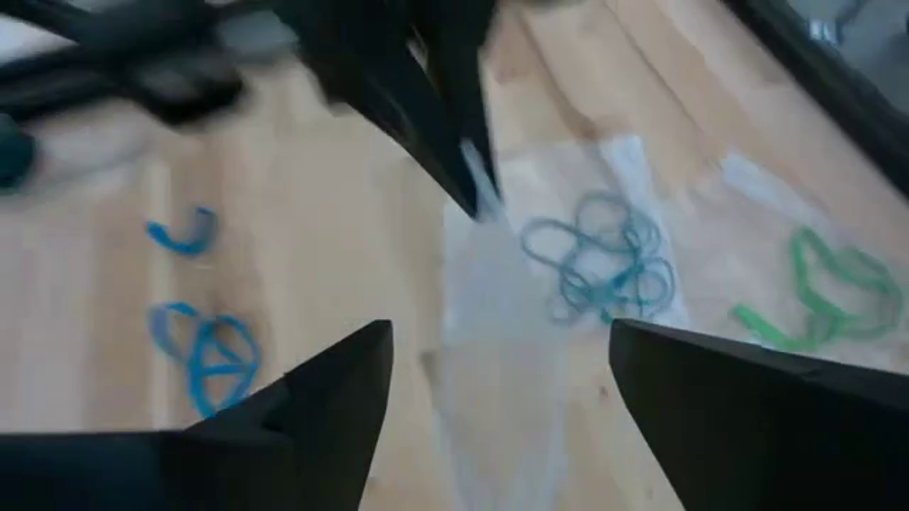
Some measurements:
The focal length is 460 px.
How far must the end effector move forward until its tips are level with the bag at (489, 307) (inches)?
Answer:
7.3 in
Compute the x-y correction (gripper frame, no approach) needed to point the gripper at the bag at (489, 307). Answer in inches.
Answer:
0.4 in right, 3.3 in down
